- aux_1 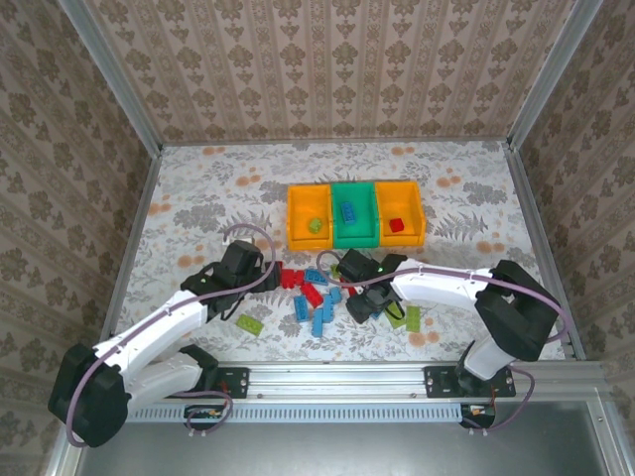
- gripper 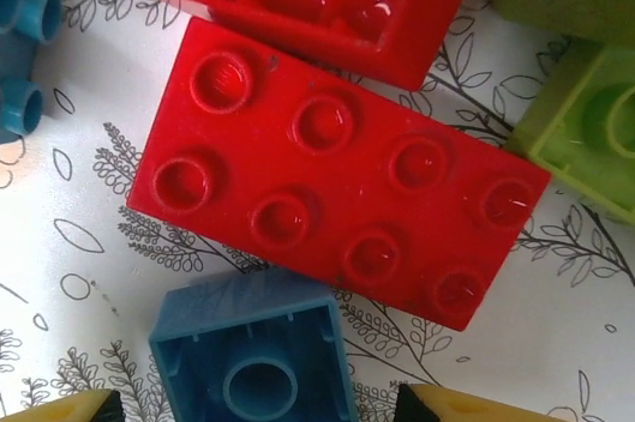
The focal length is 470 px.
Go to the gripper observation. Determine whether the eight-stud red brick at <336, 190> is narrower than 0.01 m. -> No.
